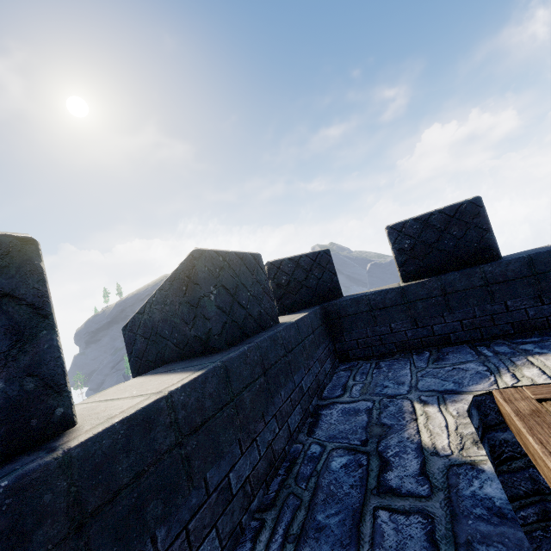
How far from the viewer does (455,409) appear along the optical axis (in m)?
2.42

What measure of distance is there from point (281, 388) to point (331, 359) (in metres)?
1.86

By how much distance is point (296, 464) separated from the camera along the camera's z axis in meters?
2.27

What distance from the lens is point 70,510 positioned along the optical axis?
39.6 inches

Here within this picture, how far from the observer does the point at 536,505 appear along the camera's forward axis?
2.48 metres

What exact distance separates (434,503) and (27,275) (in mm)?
2475

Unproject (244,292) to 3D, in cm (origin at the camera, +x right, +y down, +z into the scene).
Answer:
(-34, 19, 308)

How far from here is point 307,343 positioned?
359 cm

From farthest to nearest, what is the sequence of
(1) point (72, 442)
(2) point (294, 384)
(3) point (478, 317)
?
1. (3) point (478, 317)
2. (2) point (294, 384)
3. (1) point (72, 442)

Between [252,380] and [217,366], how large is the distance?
0.45 m

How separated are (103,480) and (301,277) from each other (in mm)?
4133

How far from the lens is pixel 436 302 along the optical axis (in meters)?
4.03

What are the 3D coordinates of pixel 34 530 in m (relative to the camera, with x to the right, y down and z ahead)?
(-0.80, 0.84, 0.91)

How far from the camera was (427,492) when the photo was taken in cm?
165

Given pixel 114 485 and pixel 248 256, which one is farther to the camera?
pixel 248 256

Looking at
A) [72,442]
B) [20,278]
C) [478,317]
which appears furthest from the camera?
[478,317]

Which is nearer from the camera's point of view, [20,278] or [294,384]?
[20,278]

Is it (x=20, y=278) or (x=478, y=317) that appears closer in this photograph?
(x=20, y=278)

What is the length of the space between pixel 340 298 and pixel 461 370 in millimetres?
2272

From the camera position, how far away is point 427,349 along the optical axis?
13.5ft

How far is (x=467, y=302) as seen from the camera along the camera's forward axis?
12.7ft

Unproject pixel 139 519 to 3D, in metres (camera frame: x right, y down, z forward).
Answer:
(-0.60, 1.07, 1.20)

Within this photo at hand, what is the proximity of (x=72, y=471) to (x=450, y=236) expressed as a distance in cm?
482
